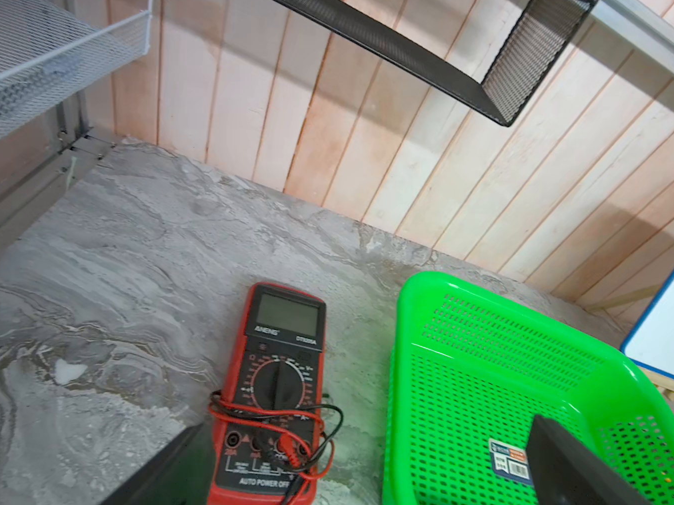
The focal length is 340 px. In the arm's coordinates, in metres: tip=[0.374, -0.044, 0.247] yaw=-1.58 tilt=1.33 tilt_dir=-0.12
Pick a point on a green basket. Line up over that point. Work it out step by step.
Green basket: pixel (490, 365)
Spot straight below the gripper: below the image
Gap right in the image ≈ 0.262 m
Gap up in the image ≈ 0.187 m
Image right, in the arm's axes = (cos(yaw), sin(yaw)) = (cos(-1.58), sin(-1.58)) = (-0.009, -1.000)
Image up, in the arm's axes = (-sin(yaw), cos(yaw)) = (1.000, -0.009)
Move = gap right × image right + gap up × image up = 0.262 × (-0.009, -1.000) + 0.187 × (1.000, -0.009) = (0.185, -0.264) m
Target = tip + move = (0.374, -0.044) + (0.185, -0.264) = (0.559, -0.308) m
Distance to move = √(0.185² + (-0.264)²) = 0.322 m
Lined up before moving (within 0.02 m)? 0.322 ≥ 0.02, so no
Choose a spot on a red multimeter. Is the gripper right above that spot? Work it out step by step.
Red multimeter: pixel (274, 379)
Spot straight below the gripper: below the image
Gap right in the image ≈ -0.005 m
Gap up in the image ≈ 0.109 m
Image right, in the arm's axes = (cos(yaw), sin(yaw)) = (cos(-1.58), sin(-1.58)) = (-0.009, -1.000)
Image up, in the arm's axes = (-sin(yaw), cos(yaw)) = (1.000, -0.009)
Move = gap right × image right + gap up × image up = -0.005 × (-0.009, -1.000) + 0.109 × (1.000, -0.009) = (0.109, 0.004) m
Target = tip + move = (0.374, -0.044) + (0.109, 0.004) = (0.483, -0.040) m
Distance to move = √(0.109² + 0.004²) = 0.109 m
Lined up (within 0.02 m)? 0.109 ≥ 0.02, so no
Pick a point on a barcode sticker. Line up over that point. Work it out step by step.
Barcode sticker: pixel (510, 465)
Spot straight below the gripper: below the image
Gap right in the image ≈ 0.267 m
Gap up in the image ≈ 0.084 m
Image right, in the arm's axes = (cos(yaw), sin(yaw)) = (cos(-1.58), sin(-1.58)) = (-0.009, -1.000)
Image up, in the arm's axes = (-sin(yaw), cos(yaw)) = (1.000, -0.009)
Move = gap right × image right + gap up × image up = 0.267 × (-0.009, -1.000) + 0.084 × (1.000, -0.009) = (0.082, -0.268) m
Target = tip + move = (0.374, -0.044) + (0.082, -0.268) = (0.456, -0.312) m
Distance to move = √(0.082² + (-0.268)²) = 0.280 m
Lined up before moving (within 0.02 m)? 0.280 ≥ 0.02, so no
